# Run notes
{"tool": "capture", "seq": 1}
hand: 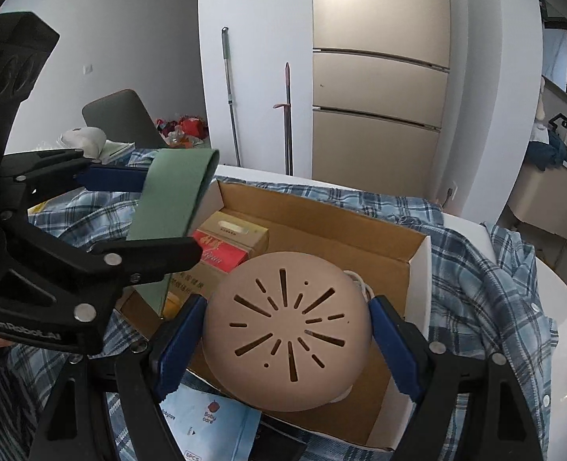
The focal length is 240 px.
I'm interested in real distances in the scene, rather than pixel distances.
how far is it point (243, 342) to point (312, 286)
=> 42 millimeters
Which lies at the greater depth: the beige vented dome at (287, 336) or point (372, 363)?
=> point (372, 363)
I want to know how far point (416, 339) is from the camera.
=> 74 millimeters
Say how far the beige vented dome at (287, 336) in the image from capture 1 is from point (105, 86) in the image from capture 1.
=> 2863 millimeters
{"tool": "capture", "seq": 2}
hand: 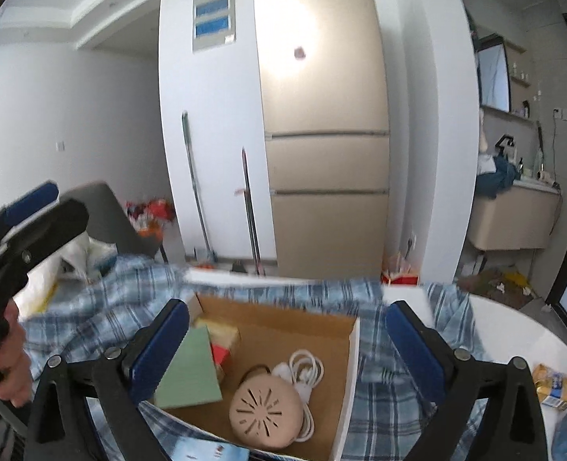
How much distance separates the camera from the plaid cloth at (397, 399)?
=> 198 millimeters
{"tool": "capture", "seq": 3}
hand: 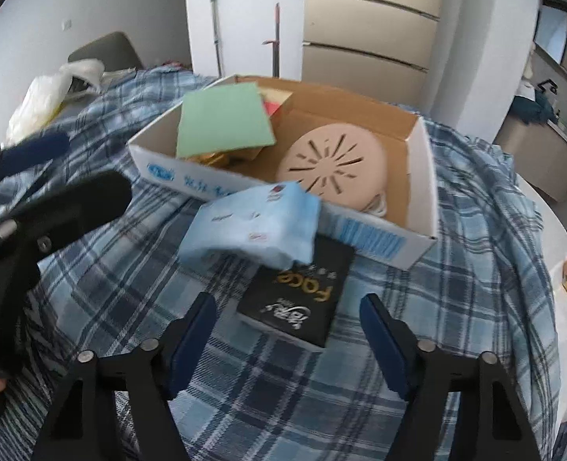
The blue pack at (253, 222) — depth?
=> 111 millimeters
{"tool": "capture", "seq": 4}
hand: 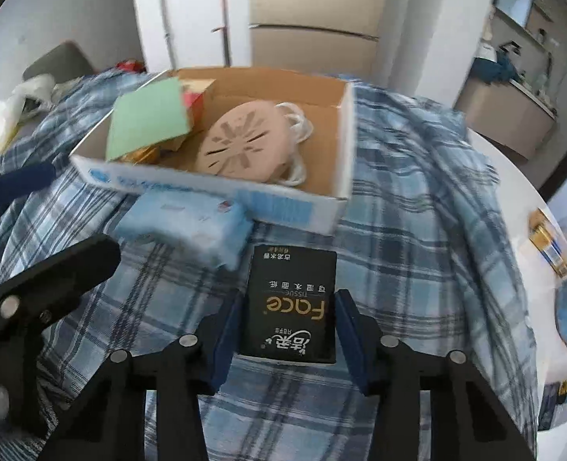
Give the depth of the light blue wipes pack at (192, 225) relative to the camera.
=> 129 millimeters
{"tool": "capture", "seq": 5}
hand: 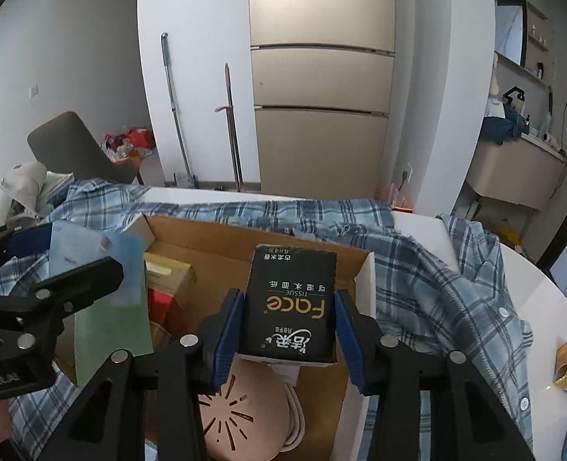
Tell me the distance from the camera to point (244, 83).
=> 1228 millimeters
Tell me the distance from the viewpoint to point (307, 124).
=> 873 millimeters
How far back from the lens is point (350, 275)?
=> 213 millimeters
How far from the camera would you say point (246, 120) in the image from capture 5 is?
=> 1388 millimeters
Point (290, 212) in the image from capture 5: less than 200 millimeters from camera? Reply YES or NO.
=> NO
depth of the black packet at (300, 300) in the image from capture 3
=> 116 millimeters
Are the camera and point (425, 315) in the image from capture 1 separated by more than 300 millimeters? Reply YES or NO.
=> NO
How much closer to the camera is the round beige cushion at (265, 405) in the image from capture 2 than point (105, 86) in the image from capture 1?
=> 1474 millimeters
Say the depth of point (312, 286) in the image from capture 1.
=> 114 millimeters
